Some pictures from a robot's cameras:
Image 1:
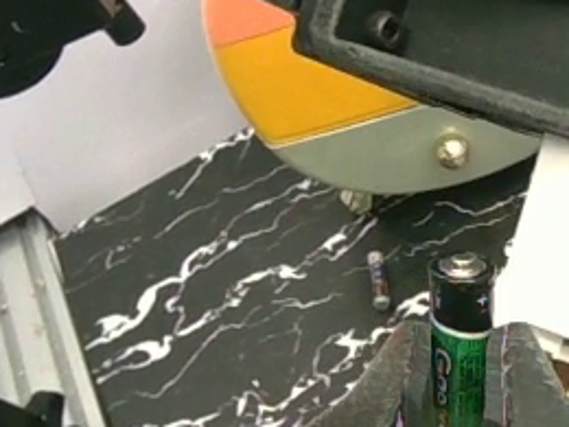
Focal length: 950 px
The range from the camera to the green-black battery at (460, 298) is 5.3 inches.
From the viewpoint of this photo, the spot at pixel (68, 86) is 29.7 inches away.
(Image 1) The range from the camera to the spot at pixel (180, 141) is 31.1 inches.
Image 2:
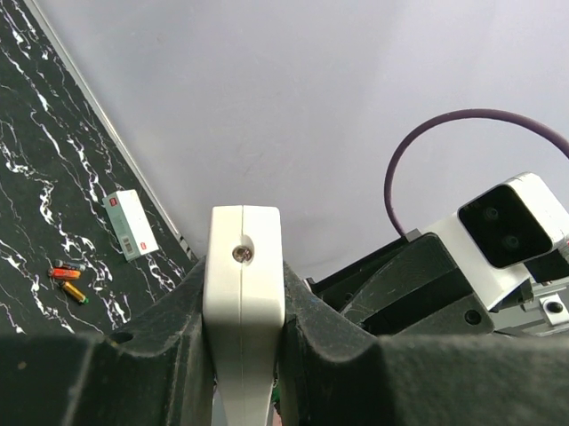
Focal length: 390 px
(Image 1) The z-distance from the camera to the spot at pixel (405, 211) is 26.1 inches.
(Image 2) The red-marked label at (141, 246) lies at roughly 24.1 inches from the camera.
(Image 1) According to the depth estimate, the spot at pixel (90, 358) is 27.2 inches from the camera.
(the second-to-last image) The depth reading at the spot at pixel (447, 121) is 23.1 inches.
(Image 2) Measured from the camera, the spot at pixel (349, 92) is 27.6 inches away.
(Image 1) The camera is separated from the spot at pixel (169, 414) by 24.8 inches.
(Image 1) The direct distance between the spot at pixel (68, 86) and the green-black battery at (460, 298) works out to 25.6 inches.
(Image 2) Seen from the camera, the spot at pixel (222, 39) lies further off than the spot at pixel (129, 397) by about 25.0 inches.
